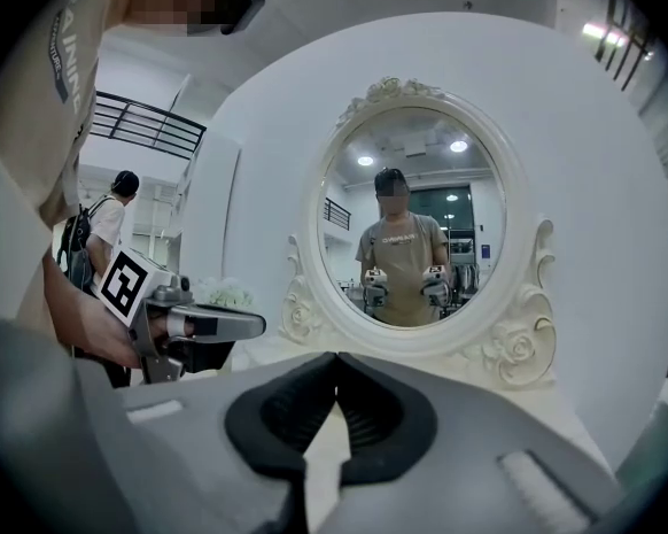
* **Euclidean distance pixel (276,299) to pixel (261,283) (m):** 0.122
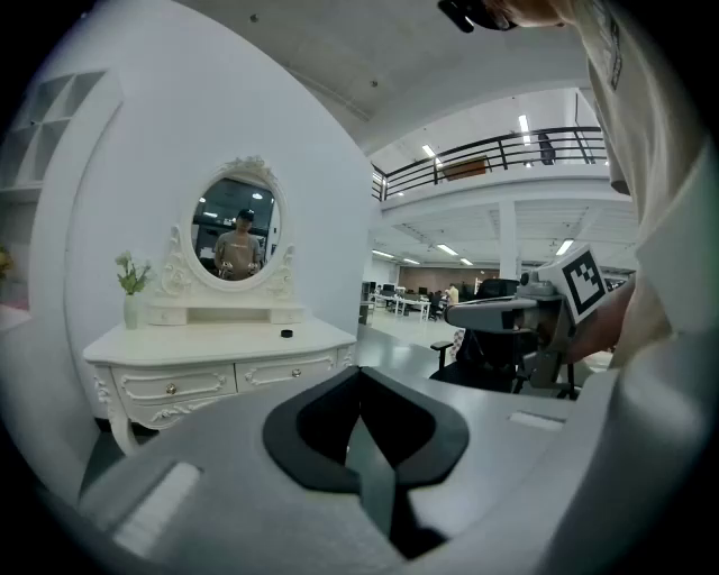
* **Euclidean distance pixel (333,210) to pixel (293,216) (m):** 0.306
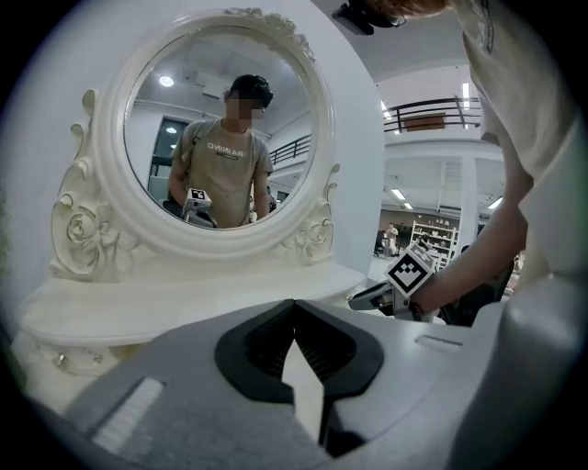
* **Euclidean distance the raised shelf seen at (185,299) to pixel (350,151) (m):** 0.654
